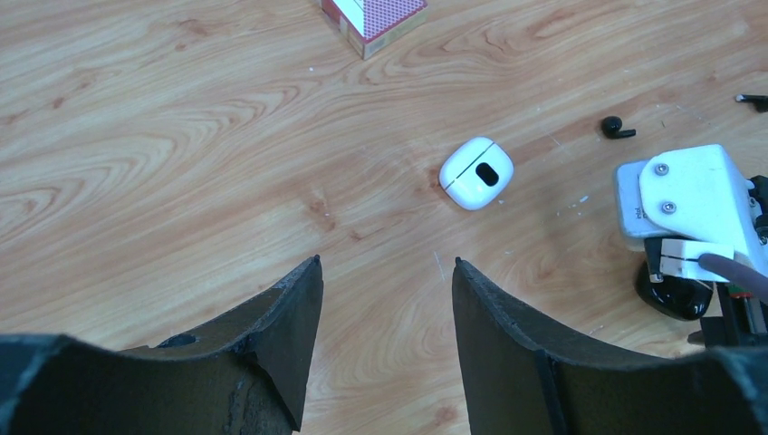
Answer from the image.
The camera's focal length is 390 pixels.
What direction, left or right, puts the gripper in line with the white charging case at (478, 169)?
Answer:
right
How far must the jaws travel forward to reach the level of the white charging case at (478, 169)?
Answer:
~0.128 m
